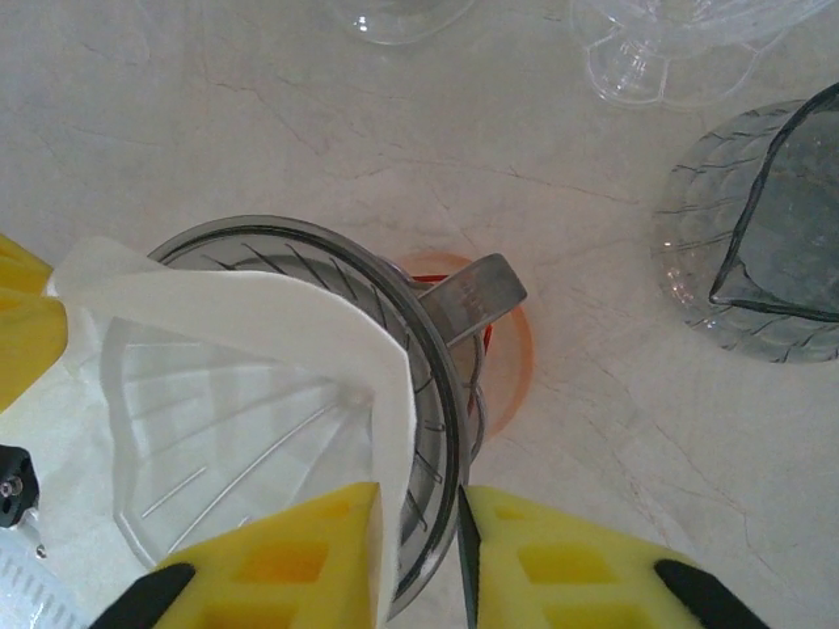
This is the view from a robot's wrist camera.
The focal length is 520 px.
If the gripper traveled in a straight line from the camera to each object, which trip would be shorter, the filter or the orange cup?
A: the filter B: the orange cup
A
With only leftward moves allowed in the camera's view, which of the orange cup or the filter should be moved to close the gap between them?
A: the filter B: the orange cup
B
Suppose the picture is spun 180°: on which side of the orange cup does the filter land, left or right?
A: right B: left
A
